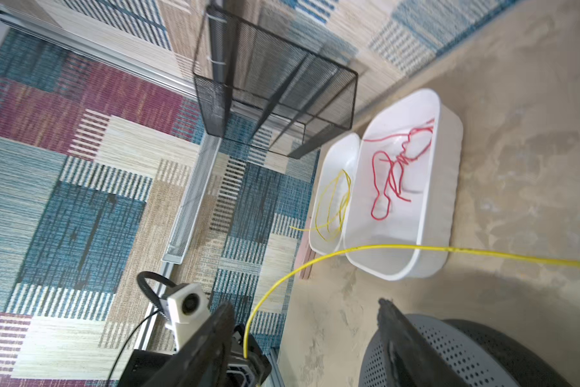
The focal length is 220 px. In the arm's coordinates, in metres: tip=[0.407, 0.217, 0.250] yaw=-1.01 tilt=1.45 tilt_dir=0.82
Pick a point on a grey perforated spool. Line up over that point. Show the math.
Grey perforated spool: at (469, 360)
Where the gripper would land: (577, 364)
Gap right in the image: about -0.039 m
Gap up in the image: about 0.004 m
Image right, in the arm's axes = (cos(yaw), sin(yaw)) = (cos(-1.01), sin(-1.01)) = (0.532, -0.847)
Image up, in the arm's axes = (-sin(yaw), cos(yaw)) = (0.847, 0.532)
Move = gap right * image right + gap up * image up = -0.039 * (0.532, -0.847) + 0.004 * (0.847, 0.532) = (-0.017, 0.035) m
New position = tip + move = (0.407, 0.217) + (-0.017, 0.035) = (0.390, 0.252) m
Length of the move = sqrt((-0.017)^2 + 0.035^2) = 0.039 m
Lined up already (within 0.02 m)? 0.039 >= 0.02, so no
